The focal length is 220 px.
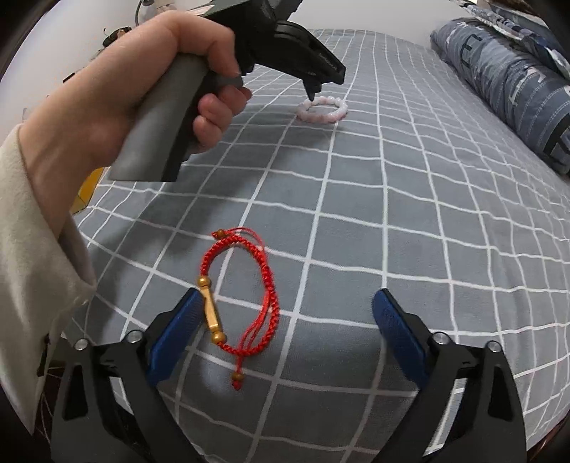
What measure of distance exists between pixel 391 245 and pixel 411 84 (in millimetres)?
486

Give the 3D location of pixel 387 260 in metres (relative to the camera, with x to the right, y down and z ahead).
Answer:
(0.062, 0.018, 0.131)

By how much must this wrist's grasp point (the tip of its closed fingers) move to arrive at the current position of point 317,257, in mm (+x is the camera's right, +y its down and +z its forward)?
(15, -21, 5)

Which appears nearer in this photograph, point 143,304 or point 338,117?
point 143,304

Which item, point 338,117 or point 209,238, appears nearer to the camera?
point 209,238

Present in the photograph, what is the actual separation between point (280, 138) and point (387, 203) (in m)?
0.121

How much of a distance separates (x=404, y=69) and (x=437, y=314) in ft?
2.337

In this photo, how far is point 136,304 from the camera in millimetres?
111

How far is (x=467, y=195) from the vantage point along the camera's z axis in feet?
0.517

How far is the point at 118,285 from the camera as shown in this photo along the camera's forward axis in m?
0.119

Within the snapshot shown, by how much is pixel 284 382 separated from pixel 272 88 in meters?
0.389

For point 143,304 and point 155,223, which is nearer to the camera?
point 143,304

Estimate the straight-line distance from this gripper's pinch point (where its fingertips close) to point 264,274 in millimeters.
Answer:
22

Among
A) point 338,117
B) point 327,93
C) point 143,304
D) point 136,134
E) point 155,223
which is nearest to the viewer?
point 136,134

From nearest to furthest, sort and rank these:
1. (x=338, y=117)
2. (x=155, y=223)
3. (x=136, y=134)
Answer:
1. (x=136, y=134)
2. (x=155, y=223)
3. (x=338, y=117)

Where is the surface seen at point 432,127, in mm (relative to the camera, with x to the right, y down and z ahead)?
(190, -140, 227)

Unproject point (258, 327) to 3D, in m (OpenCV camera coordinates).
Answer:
(-0.017, 0.050, 0.105)

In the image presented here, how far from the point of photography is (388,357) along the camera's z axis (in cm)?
9.2

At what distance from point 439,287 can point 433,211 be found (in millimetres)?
66

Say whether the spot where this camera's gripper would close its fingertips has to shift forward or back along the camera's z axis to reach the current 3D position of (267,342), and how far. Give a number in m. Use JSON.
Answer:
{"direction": "back", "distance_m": 0.029}

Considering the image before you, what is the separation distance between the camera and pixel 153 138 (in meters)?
0.083

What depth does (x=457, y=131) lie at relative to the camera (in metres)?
0.226

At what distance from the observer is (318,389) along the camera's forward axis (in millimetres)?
86

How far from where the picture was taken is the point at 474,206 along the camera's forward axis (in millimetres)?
150

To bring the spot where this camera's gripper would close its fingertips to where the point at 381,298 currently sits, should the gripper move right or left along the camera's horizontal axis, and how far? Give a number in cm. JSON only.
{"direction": "right", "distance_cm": 4.5}

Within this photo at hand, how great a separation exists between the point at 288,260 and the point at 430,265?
0.316 ft

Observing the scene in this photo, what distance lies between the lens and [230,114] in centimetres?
12.4
